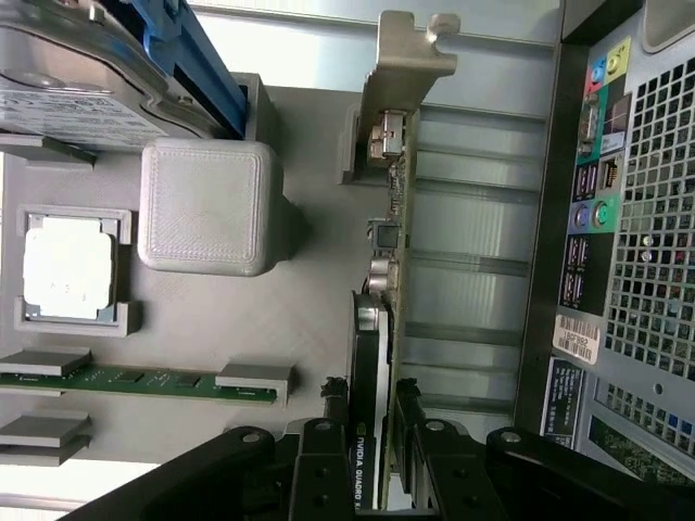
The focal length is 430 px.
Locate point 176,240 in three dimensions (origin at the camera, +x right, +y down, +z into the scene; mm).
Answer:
(-37, -6, 91)

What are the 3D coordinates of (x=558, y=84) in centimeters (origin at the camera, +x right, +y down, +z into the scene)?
(10.8, -9.3, 21.6)

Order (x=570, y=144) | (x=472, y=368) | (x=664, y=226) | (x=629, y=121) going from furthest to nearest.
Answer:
(x=472, y=368) > (x=570, y=144) > (x=629, y=121) > (x=664, y=226)

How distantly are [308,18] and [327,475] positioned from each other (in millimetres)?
231

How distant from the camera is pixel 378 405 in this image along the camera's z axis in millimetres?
145

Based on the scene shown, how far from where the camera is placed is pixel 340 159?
223 mm

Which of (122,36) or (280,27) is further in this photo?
(280,27)

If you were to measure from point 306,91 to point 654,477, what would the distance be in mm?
237

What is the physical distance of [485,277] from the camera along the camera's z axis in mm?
241

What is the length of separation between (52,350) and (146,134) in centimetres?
14.1

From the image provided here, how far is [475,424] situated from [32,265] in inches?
10.06

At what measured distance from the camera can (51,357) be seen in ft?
0.738

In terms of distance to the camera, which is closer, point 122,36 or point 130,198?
point 122,36

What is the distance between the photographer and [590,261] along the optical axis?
198mm

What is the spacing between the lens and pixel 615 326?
17.7 centimetres

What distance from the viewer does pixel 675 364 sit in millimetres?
146

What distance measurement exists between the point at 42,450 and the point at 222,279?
12.6 cm

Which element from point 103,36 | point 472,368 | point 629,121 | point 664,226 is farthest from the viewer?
point 472,368

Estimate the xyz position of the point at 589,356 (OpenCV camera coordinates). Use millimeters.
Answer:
(110, 41, 192)

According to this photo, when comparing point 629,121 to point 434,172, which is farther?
point 434,172

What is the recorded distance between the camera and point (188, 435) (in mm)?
244

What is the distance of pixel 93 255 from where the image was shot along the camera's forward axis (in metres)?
0.221

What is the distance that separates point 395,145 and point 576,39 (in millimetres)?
138
